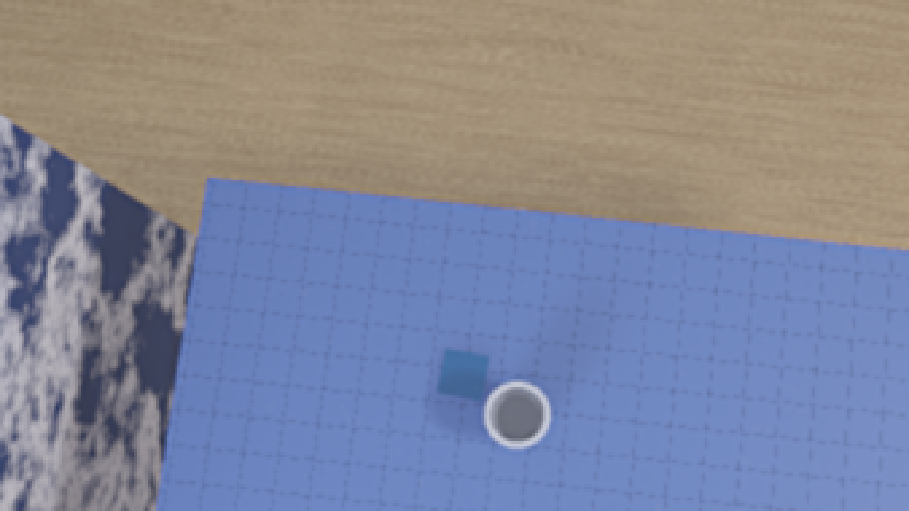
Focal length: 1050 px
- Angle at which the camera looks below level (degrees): 79
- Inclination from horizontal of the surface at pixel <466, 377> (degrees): 0
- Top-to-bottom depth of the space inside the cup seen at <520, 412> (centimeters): 6
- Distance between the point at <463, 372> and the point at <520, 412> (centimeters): 7
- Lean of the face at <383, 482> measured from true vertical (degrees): 90
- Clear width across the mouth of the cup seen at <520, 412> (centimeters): 5
